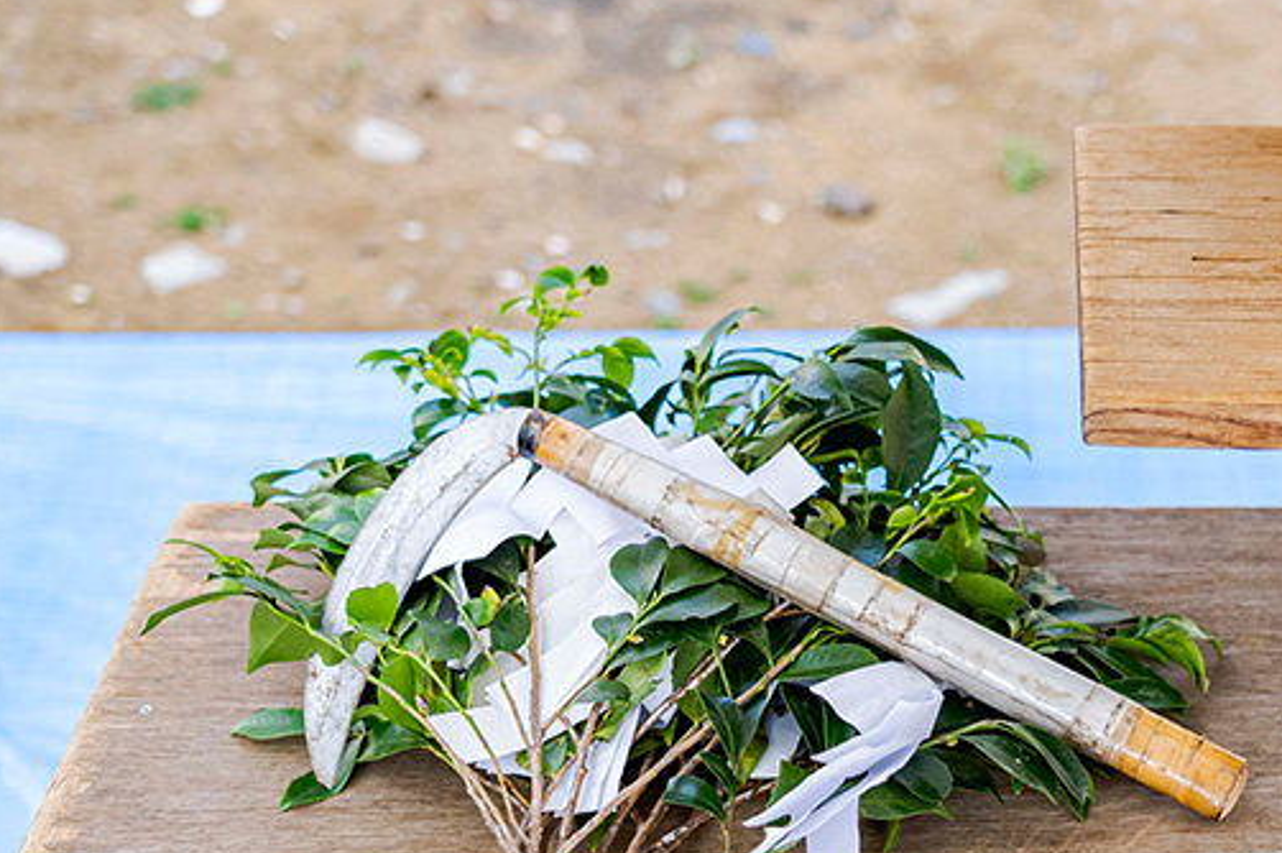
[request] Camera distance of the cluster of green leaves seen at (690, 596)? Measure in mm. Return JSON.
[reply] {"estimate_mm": 1426}
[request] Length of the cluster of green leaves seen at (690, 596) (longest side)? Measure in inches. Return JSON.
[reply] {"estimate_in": 19.6}
